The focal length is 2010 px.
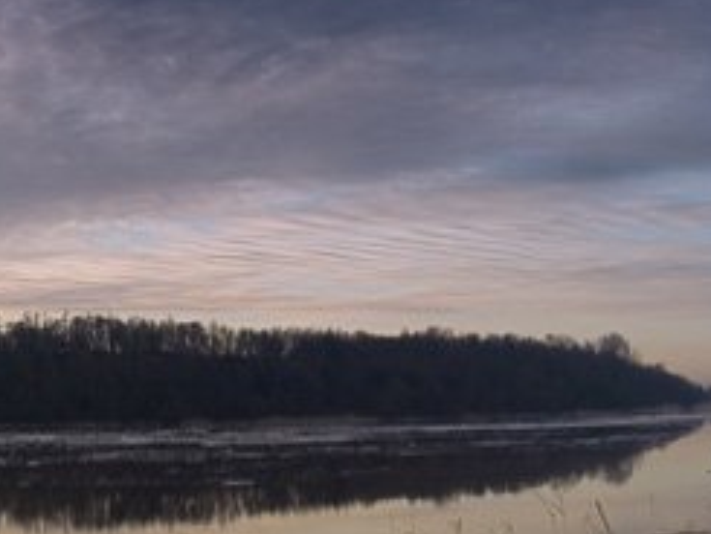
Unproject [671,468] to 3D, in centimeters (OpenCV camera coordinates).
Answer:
(719, 506, 5732)

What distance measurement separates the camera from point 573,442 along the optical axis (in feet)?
268

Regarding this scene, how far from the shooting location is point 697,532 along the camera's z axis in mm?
29766

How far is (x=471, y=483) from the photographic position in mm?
46864

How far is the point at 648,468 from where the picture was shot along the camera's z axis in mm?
57154

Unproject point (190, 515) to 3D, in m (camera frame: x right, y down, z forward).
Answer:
(-2.70, 3.99, 33.48)

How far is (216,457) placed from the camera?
60693mm

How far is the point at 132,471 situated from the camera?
1974 inches

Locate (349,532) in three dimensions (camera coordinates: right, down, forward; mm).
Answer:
(-268, 3697, 29893)

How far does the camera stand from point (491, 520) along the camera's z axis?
33031mm

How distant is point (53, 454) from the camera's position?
62.4 metres

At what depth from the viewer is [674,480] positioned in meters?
49.8
